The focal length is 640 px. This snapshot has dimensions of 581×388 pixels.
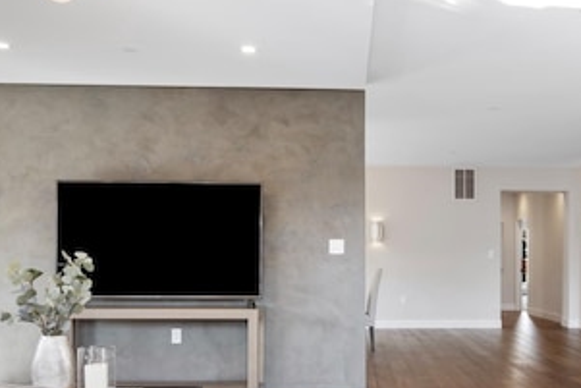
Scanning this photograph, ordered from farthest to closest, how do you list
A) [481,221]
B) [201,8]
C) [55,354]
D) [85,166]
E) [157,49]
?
[481,221], [85,166], [157,49], [201,8], [55,354]

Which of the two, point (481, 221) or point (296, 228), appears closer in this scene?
point (296, 228)

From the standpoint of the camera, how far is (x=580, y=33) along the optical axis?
157 inches

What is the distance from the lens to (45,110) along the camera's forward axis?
535cm

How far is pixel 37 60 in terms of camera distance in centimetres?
472

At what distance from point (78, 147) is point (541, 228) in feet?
28.1

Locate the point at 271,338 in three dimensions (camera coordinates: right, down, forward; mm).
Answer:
(-142, 1150, 5040)

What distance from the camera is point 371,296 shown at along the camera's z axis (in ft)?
23.8

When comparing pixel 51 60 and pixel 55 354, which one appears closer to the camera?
pixel 55 354

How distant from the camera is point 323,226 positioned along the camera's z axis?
5.08 meters

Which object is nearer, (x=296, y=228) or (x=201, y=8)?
(x=201, y=8)

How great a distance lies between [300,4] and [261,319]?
2.47 m

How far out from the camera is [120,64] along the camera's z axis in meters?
4.72

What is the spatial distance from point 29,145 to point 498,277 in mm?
6700

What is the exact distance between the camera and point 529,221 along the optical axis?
1196cm

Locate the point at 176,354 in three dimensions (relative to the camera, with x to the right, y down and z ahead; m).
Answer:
(-0.88, 1.27, 5.11)

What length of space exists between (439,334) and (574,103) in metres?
3.92

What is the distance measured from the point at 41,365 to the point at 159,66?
2.49 m

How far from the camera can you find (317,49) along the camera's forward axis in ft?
13.7

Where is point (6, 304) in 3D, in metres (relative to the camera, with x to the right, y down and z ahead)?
(-2.15, 0.87, 5.21)

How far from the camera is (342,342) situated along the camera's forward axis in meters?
4.98

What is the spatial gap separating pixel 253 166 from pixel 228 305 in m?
1.10

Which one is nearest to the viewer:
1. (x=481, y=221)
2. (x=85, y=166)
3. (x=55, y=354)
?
(x=55, y=354)
